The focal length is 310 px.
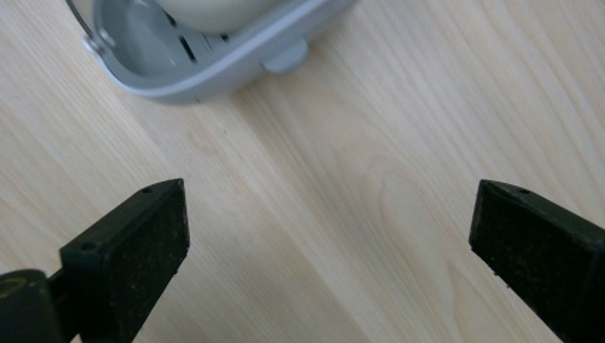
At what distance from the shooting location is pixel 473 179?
0.609ft

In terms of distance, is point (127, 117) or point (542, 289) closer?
point (542, 289)

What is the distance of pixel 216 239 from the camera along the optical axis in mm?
186

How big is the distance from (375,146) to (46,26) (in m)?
0.193

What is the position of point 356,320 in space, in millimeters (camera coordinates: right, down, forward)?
(34, 95, 197)

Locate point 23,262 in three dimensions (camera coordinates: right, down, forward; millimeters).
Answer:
(-167, 55, 185)

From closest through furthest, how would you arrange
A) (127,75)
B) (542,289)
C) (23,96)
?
(542,289), (127,75), (23,96)

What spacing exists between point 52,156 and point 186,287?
109 mm

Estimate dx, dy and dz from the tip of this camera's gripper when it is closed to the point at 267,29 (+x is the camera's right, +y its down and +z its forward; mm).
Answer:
(-23, -66, 18)

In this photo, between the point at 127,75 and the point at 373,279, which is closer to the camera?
the point at 127,75

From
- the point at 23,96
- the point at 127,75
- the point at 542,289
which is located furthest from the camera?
the point at 23,96

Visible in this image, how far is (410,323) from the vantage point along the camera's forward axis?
19.8cm

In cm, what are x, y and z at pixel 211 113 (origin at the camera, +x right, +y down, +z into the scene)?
(-5.1, -3.3, 17.6)

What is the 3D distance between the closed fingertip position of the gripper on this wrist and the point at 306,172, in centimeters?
7.0

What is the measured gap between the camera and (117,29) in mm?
139

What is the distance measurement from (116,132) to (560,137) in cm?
26.0

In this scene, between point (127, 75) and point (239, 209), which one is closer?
point (127, 75)

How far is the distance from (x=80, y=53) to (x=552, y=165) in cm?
28.1

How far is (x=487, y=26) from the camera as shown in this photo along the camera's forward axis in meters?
0.174

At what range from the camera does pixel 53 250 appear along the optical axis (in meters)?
0.185

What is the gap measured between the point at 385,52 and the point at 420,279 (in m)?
0.139

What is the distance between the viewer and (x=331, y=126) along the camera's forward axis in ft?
0.586

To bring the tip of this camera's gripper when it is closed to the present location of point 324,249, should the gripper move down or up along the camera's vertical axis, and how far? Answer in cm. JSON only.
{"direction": "down", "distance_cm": 4.1}

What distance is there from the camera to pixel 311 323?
19.6cm

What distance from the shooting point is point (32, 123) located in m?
0.174

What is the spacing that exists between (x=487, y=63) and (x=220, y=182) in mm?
168

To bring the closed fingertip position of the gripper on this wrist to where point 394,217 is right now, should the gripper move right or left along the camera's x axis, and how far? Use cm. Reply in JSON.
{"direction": "right", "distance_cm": 4.7}
